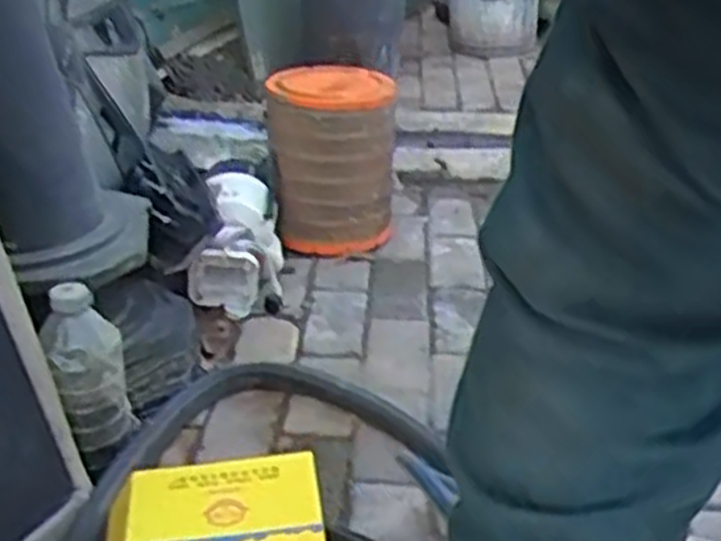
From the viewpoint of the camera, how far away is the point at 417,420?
1282 millimetres

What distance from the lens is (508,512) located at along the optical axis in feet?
1.375

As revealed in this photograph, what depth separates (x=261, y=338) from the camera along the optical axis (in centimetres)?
146.5

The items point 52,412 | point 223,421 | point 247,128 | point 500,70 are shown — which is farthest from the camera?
point 500,70

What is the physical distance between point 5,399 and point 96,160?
40.5 centimetres

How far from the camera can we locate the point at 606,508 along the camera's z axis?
0.406 m

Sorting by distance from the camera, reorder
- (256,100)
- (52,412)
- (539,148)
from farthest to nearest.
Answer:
(256,100)
(52,412)
(539,148)

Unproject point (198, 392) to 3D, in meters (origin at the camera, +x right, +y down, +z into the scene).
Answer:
(-0.214, 0.161, 1.277)

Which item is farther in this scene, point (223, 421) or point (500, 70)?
point (500, 70)

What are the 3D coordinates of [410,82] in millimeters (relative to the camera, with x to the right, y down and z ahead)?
(135, -505, 2573)

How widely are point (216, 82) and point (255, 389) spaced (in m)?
1.275

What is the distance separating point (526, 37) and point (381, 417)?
1816 millimetres

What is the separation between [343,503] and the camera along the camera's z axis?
44.50 inches

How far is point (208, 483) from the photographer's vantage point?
96.4cm

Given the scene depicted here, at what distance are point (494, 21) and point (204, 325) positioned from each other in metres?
1.629

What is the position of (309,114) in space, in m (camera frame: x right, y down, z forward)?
(-0.081, -0.246, 1.515)

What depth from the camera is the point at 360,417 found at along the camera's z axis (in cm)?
127.4

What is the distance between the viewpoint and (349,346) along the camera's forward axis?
1.428 meters

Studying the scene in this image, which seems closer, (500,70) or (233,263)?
(233,263)

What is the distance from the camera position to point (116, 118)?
157.9cm

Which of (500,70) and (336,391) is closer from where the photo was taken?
(336,391)

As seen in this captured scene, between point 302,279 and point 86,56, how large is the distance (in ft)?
1.580

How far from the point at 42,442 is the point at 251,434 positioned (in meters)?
0.297
